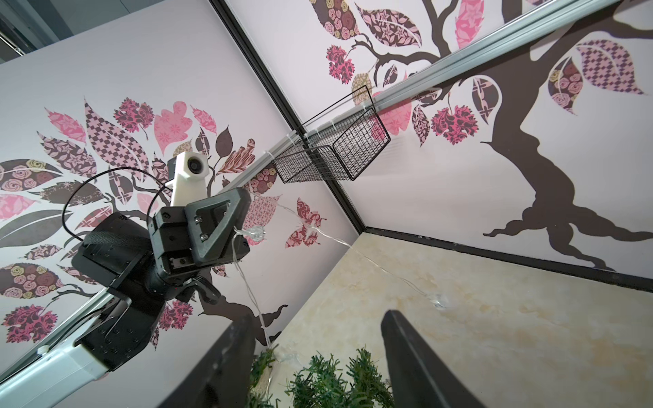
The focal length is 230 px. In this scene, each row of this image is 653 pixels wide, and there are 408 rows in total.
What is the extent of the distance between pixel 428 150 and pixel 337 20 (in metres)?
0.338

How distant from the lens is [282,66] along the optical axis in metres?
0.695

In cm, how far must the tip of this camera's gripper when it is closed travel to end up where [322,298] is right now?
71.7

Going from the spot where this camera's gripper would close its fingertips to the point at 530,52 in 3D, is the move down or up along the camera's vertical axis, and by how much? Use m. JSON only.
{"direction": "up", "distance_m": 0.243}

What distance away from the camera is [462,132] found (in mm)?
462

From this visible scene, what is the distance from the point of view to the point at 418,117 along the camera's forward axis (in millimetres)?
504

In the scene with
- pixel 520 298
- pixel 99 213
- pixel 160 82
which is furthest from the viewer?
pixel 160 82

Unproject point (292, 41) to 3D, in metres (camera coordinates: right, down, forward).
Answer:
(-0.067, -0.383, 0.608)

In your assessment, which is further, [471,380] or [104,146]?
[104,146]

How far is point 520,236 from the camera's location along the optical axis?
49.9 centimetres

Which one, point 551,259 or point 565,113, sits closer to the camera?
point 565,113

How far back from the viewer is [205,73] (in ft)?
2.271

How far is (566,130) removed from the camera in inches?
13.95

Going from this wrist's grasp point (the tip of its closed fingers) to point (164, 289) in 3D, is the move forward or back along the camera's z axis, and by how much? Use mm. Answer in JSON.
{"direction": "forward", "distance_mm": 201}

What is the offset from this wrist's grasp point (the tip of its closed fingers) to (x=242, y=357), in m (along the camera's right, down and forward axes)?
(-0.026, 0.001, -0.017)

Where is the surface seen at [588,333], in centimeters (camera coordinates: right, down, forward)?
(41.7, 19.7, 35.2)

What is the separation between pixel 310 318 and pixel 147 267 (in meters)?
0.547

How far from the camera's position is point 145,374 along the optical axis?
62.8 centimetres

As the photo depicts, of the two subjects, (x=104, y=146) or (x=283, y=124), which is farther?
(x=283, y=124)

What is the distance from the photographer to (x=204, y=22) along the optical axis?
0.690 m

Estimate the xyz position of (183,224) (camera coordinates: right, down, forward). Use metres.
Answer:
(-0.153, 0.030, 0.260)

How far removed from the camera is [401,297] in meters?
0.590

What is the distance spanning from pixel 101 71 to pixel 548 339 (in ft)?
3.529

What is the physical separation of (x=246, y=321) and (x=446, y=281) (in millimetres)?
592

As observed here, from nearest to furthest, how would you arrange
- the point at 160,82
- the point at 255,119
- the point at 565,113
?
the point at 565,113
the point at 160,82
the point at 255,119

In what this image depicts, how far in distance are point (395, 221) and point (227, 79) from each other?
2.301 feet

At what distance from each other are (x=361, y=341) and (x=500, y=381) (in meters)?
0.274
